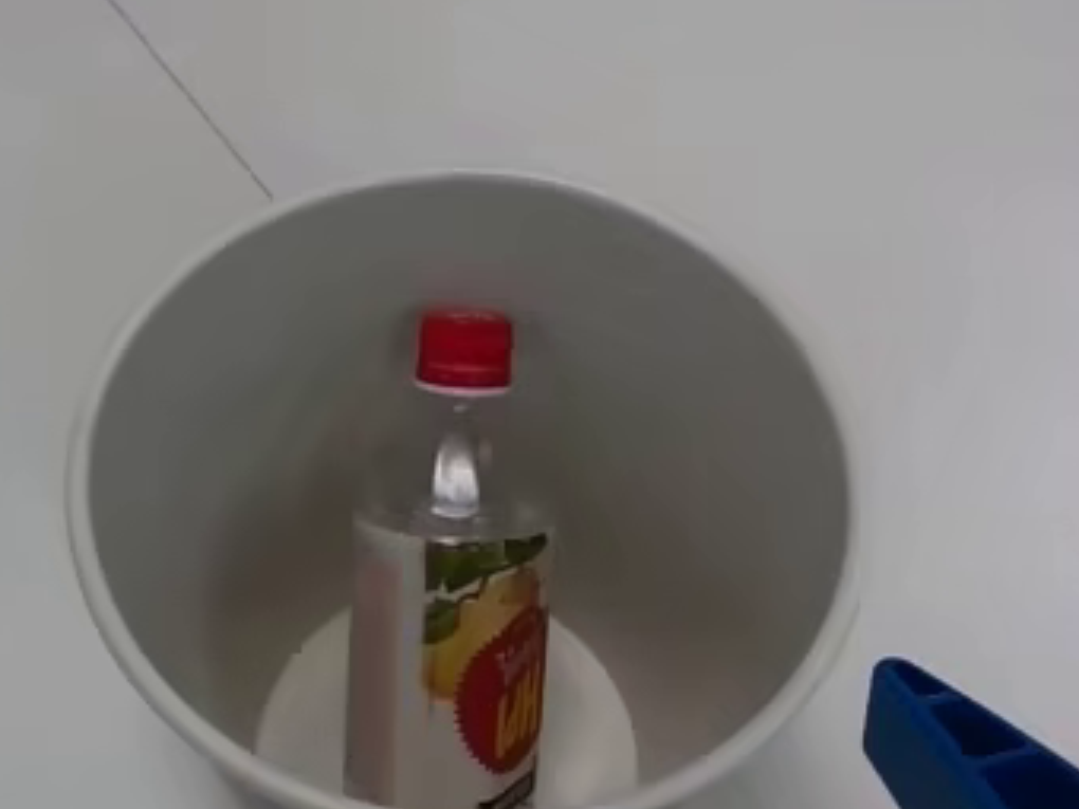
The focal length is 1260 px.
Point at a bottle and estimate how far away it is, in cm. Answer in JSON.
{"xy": [449, 613], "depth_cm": 39.3}
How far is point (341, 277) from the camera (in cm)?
40.5
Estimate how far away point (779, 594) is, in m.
0.356
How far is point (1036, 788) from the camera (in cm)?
11.7
